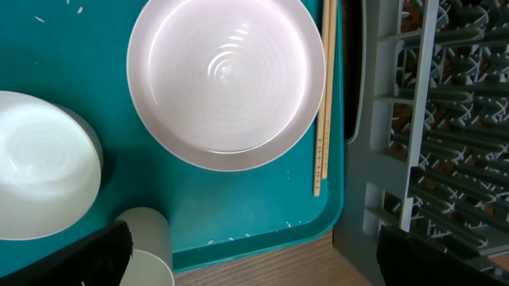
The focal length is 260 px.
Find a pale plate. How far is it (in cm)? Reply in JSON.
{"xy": [227, 59], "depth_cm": 25.3}
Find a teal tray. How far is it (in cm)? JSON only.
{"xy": [64, 52], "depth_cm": 22.3}
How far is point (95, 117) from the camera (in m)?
0.241
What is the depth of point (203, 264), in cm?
29.2
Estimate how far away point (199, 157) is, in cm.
25.8
